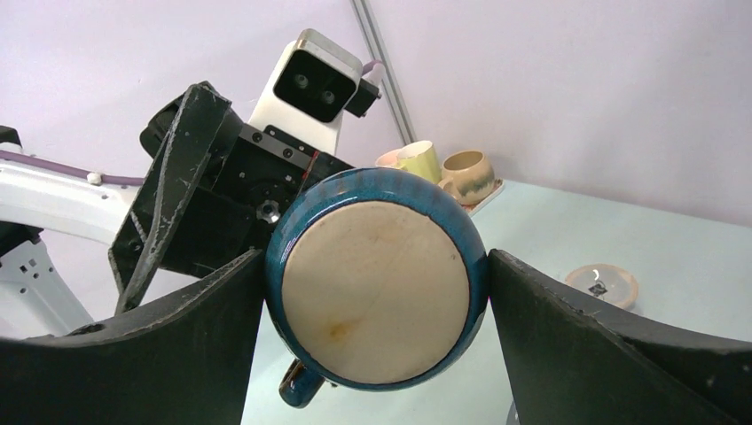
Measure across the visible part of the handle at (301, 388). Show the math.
Physical size ≈ 1.4 cm
Opposite edges: (284, 376), (313, 396)
Size in pixels = sqrt((313 - 284)^2 + (396 - 376)^2) = 35 px
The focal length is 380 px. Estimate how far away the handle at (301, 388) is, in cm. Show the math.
Distance from the camera = focal length * physical size / size in pixels = 380 * 1.4 / 35 = 15.2 cm
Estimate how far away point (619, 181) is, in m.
0.603
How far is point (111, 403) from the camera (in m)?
0.062
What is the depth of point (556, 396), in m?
0.091
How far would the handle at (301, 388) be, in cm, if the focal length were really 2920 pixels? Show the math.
Distance from the camera = focal length * physical size / size in pixels = 2920 * 1.4 / 35 = 116.8 cm
